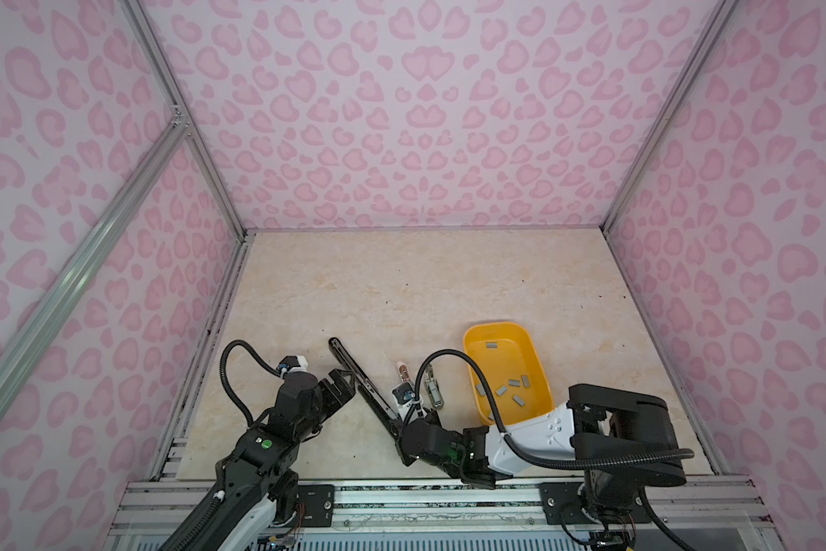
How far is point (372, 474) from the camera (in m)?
0.790
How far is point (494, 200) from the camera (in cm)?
119.1
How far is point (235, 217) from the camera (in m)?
1.205
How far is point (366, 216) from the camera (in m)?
1.234
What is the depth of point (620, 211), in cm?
120.2
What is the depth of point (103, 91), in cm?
72.6
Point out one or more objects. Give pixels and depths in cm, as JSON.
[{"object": "pink mini stapler", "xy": [401, 367], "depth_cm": 86.9}, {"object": "diagonal aluminium frame bar", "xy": [106, 228], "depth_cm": 69.2}]
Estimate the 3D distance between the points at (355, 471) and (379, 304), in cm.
41.0
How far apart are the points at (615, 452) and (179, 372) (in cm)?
96.1
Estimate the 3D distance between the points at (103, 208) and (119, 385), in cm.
35.0
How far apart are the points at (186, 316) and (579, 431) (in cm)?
94.3
